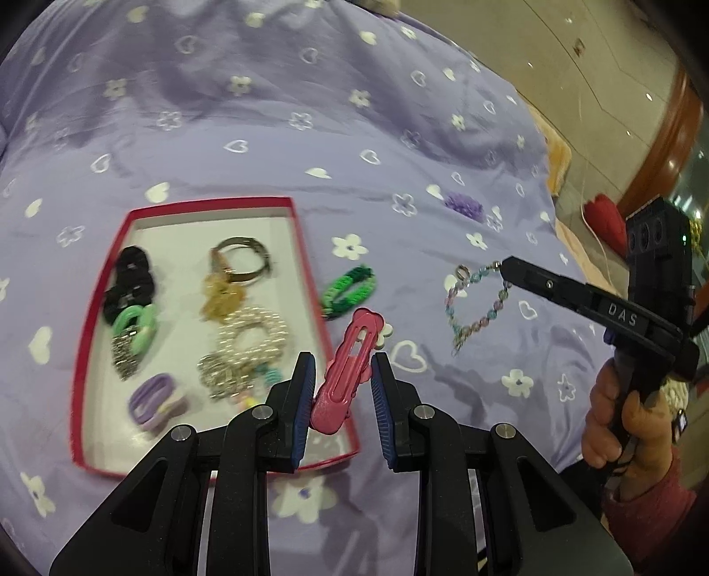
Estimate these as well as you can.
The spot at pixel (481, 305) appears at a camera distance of 0.333 metres.
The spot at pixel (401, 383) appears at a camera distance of 0.097 metres.
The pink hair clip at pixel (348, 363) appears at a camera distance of 0.116 metres.
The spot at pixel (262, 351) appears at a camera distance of 0.196 metres.
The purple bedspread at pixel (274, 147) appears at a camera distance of 0.400 metres.
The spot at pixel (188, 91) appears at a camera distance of 0.324 metres.
